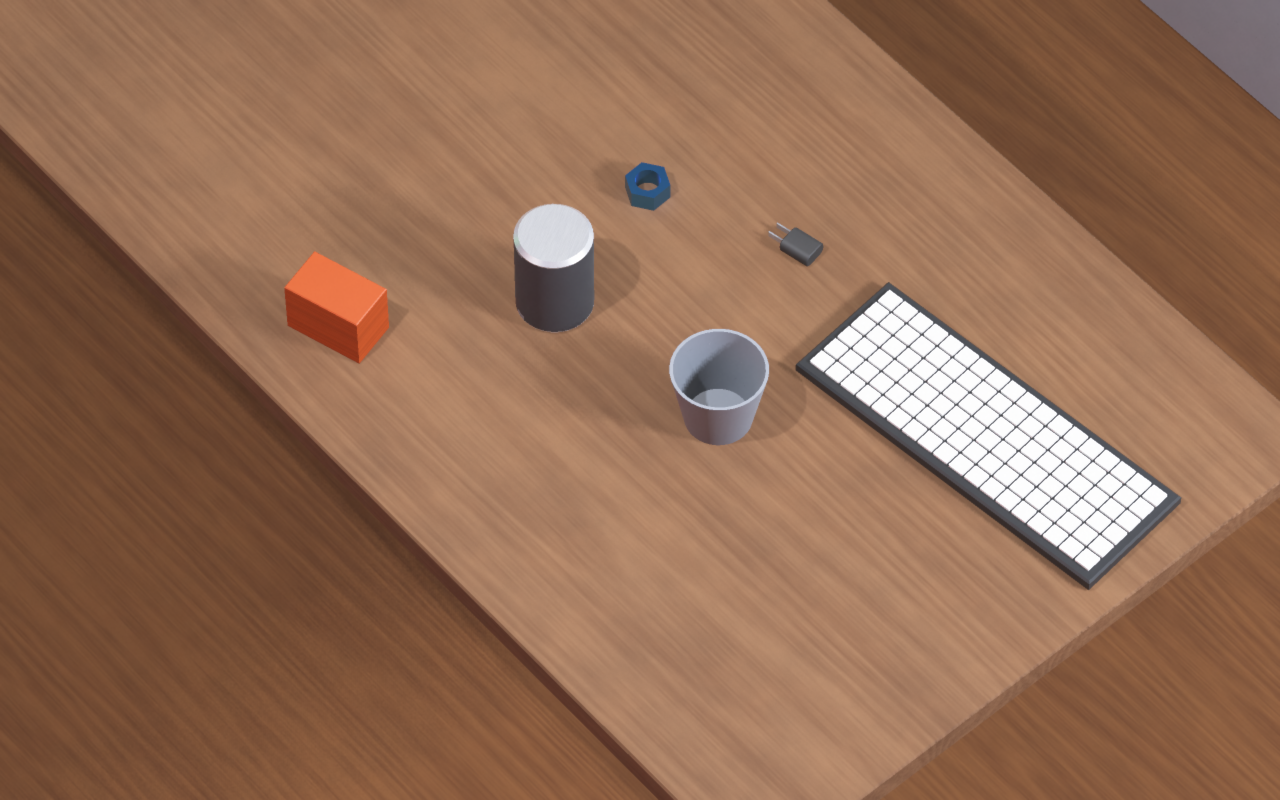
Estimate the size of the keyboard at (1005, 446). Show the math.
Actual size ≈ 35.7 cm
Opposite edges: (841, 324), (1136, 544)
Apparent size = √((1136 - 841)² + (544 - 324)²) = 368 px
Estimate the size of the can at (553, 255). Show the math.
Actual size ≈ 12.4 cm
Opposite edges: (553, 204), (553, 331)
Apparent size = 331 - 204 = 127 px
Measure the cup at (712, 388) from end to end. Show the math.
Actual size ≈ 10.5 cm
Opposite edges: (696, 438), (732, 330)
Apparent size = √((732 - 696)² + (438 - 330)²) = 114 px
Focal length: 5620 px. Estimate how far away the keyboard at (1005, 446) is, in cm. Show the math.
Depth = focal length · actual size / apparent size = 5620 · 35.7 / 368 = 545.2 cm
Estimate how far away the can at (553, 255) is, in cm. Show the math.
Depth = focal length · actual size / apparent size = 5620 · 12.4 / 127 = 548.7 cm
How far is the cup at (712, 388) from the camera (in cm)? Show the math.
Depth = focal length · actual size / apparent size = 5620 · 10.5 / 114 = 517.6 cm
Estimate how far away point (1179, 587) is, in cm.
606.3
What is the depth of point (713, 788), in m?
4.978
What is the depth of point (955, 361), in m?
5.222
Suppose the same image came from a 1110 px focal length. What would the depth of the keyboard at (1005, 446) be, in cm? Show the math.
Depth = focal length · actual size / apparent size = 1110 · 35.7 / 368 = 107.7 cm
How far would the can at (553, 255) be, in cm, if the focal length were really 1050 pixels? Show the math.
Depth = focal length · actual size / apparent size = 1050 · 12.4 / 127 = 102.5 cm
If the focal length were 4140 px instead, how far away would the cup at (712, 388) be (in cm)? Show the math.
Depth = focal length · actual size / apparent size = 4140 · 10.5 / 114 = 381.3 cm
